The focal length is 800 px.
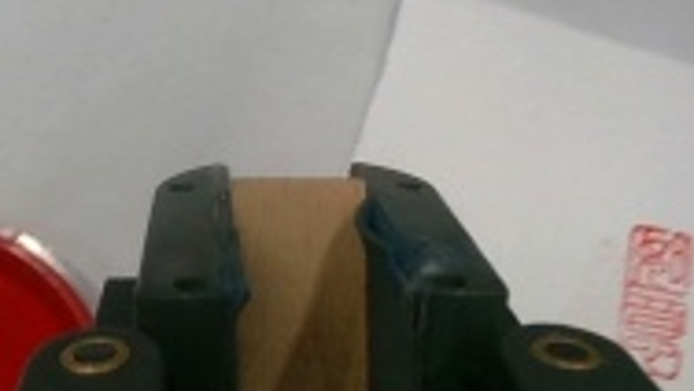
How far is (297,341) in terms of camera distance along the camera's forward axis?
9.3 cm

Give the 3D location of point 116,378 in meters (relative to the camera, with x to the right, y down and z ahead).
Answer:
(-0.020, 0.016, 0.068)

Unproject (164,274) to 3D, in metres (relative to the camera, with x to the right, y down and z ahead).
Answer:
(-0.018, 0.008, 0.078)

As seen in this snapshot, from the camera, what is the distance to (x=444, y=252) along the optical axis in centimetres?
8.6

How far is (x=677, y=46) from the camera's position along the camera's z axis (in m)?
0.196

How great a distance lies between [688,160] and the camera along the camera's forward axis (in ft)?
0.609

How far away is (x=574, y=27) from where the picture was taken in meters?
0.196

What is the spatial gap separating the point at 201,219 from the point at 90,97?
10.5 cm

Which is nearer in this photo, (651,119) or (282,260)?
(282,260)

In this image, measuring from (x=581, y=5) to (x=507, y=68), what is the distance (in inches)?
0.96

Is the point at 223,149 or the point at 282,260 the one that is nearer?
the point at 282,260

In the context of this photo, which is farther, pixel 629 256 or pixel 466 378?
pixel 629 256

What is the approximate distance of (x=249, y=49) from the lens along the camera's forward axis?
0.188m

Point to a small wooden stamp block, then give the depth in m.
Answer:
[304,337], 0.094 m

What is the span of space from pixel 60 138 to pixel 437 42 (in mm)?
88

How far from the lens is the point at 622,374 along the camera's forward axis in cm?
7.5

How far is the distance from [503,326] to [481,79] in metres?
0.115

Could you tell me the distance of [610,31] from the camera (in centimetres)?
19.6
